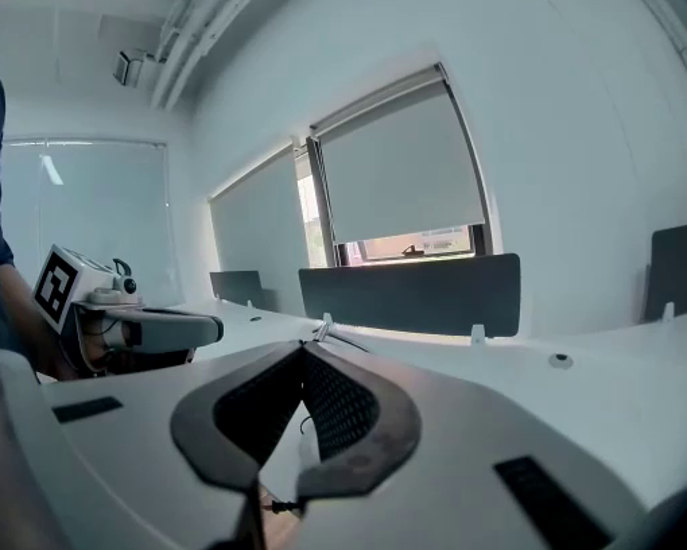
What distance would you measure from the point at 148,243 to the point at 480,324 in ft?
7.50

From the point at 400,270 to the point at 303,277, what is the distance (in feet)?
1.43

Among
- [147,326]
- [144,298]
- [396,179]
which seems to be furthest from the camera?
[144,298]

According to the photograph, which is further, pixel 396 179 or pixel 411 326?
pixel 396 179

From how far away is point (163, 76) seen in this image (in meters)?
0.79

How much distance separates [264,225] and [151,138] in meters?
1.60

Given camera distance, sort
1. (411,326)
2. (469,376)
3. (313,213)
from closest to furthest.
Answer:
1. (469,376)
2. (411,326)
3. (313,213)

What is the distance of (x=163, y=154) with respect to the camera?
127.8 cm

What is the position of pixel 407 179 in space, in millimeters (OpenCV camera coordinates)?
(288, -400, 818)

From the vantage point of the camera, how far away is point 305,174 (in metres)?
1.10

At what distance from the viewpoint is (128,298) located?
149 millimetres

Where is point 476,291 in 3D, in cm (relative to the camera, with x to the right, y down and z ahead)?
(37.6, 5.5, 54.8)

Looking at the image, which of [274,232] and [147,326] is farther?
[274,232]

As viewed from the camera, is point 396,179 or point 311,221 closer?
point 396,179

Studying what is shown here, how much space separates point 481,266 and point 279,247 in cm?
107.2

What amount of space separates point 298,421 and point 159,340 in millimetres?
375

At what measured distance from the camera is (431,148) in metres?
0.73

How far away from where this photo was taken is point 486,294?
1.747 ft

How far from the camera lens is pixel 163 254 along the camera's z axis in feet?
4.67

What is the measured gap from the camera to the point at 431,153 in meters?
0.74

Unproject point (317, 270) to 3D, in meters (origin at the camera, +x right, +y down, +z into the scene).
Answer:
(-0.109, -0.019, 0.846)

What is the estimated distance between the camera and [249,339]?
2.629ft

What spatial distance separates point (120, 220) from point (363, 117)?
207.2 cm
